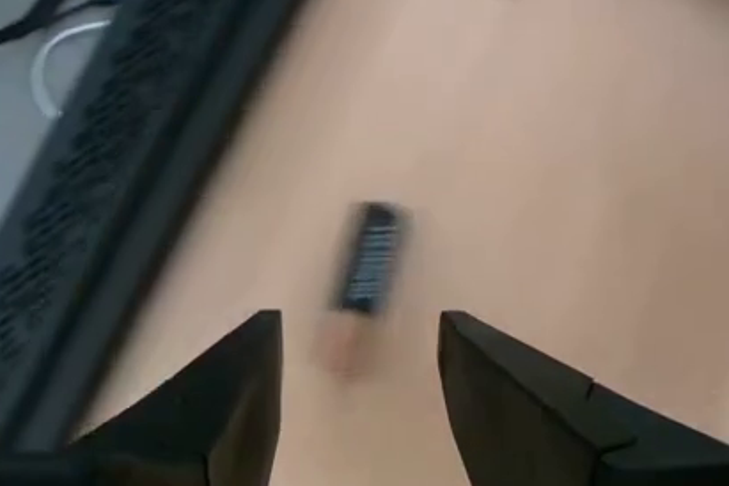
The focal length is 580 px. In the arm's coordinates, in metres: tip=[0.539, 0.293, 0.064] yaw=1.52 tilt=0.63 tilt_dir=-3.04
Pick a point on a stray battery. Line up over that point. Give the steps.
Stray battery: pixel (369, 258)
Where the gripper would land: (375, 354)
Gap right in the picture ≈ 0.000 m
Gap up in the picture ≈ 0.024 m
Picture right, in the arm's axes = (cos(yaw), sin(yaw)) = (cos(1.52), sin(1.52)) = (0.051, 0.999)
Picture up, in the arm's axes = (-sin(yaw), cos(yaw)) = (-0.999, 0.051)
Move = gap right × picture right + gap up × picture up = 0.000 × (0.051, 0.999) + 0.024 × (-0.999, 0.051) = (-0.024, 0.001) m
Goal = tip + move = (0.539, 0.293) + (-0.024, 0.001) = (0.515, 0.294) m
Distance to move = √((-0.024)² + 0.001²) = 0.024 m
Lined up to begin with (within 0.02 m)? 0.024 ≥ 0.02, so no
